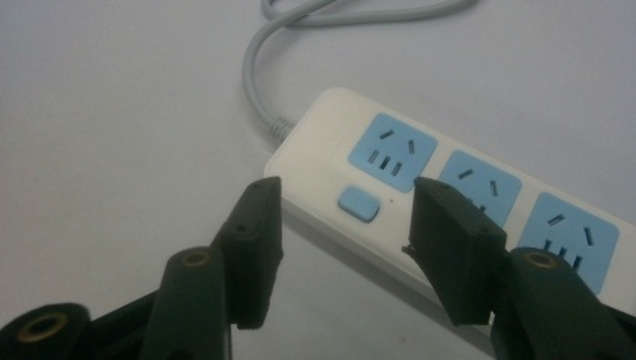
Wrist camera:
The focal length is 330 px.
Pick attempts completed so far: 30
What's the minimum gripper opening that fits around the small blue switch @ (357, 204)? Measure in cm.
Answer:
Approx. 1.3 cm.
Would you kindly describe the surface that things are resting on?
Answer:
It is a plain, smooth, pale grey or white surface.
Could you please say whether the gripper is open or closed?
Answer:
It is open
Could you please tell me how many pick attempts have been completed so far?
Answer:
30 pick attempts
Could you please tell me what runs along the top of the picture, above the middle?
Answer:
A grey cable
